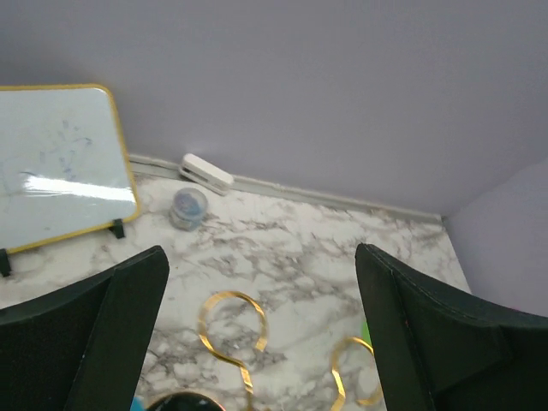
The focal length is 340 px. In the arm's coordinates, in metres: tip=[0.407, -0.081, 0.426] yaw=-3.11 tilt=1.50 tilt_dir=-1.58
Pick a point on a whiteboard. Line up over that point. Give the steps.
Whiteboard: at (67, 184)
Where the gripper would land: (138, 383)
Error right in the image ≈ -0.158 m
Error up in the image ≈ 0.238 m
Image right, in the arm's axes = (cos(yaw), sin(yaw)) = (cos(-3.11), sin(-3.11)) = (-1.000, -0.032)
Image up, in the arm's axes = (-sin(yaw), cos(yaw)) = (0.032, -1.000)
Move = error right × image right + error up × image up = -0.158 × (-1.000, -0.032) + 0.238 × (0.032, -1.000) = (0.166, -0.233) m
New position = tip + move = (0.407, -0.081) + (0.166, -0.233) = (0.573, -0.314) m
Length of the move = √(0.166² + (-0.233)²) = 0.286 m
Already lined up (within 0.02 m)? 0.286 ≥ 0.02, so no
